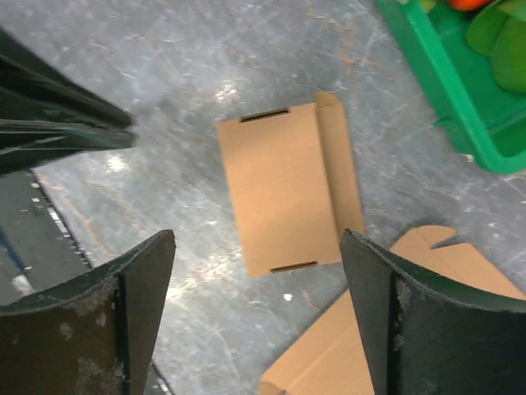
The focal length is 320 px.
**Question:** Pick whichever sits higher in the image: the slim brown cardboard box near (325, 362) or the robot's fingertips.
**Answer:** The robot's fingertips.

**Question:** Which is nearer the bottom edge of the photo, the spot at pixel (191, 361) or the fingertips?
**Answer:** The spot at pixel (191, 361).

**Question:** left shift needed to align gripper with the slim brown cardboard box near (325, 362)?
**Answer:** No.

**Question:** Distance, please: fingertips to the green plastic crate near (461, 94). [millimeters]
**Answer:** 173

